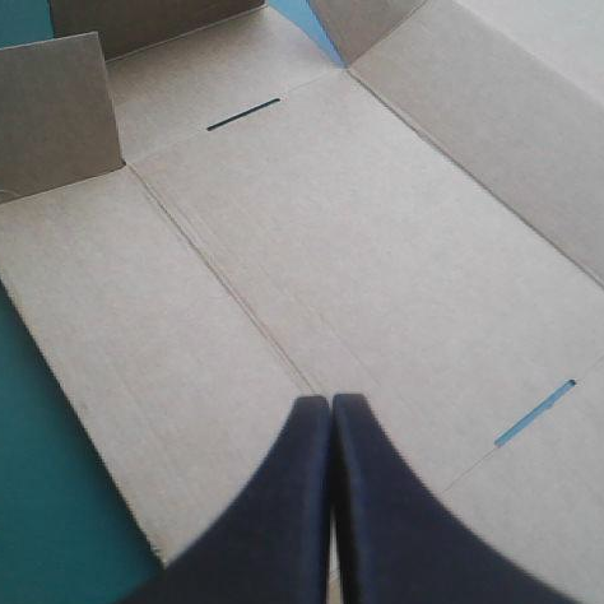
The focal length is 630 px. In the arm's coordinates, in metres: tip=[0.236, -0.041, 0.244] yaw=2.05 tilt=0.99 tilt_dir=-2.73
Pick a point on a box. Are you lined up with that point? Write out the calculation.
Box: at (407, 255)
Going straight down, the gripper lands at: (294, 599)
Gap right in the image ≈ 0.067 m
Gap up in the image ≈ 0.185 m
Image right, in the arm's axes = (cos(yaw), sin(yaw)) = (cos(2.05), sin(2.05)) = (-0.461, 0.887)
Image up, in the arm's axes = (-sin(yaw), cos(yaw)) = (-0.887, -0.461)
Move = gap right · image right + gap up · image up = 0.067 · (-0.461, 0.887) + 0.185 · (-0.887, -0.461) = (-0.195, -0.026) m
Goal = tip + move = (0.236, -0.041) + (-0.195, -0.026) = (0.041, -0.067) m
Length of the move = √((-0.195)² + (-0.026)²) = 0.197 m
Lined up (within 0.02 m)? 0.197 ≥ 0.02, so no
